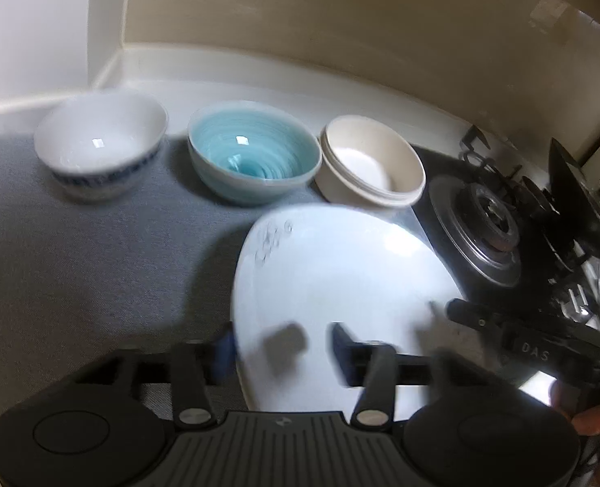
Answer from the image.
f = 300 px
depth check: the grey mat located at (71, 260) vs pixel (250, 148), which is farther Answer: pixel (250, 148)
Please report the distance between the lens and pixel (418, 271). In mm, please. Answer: 219 millimeters
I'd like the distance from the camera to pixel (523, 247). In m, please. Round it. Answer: 0.45 meters
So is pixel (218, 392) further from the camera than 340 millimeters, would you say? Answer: nope
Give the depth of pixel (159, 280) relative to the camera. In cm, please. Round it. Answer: 20 centimeters
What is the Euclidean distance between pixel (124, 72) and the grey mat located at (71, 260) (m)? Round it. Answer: 0.30 meters
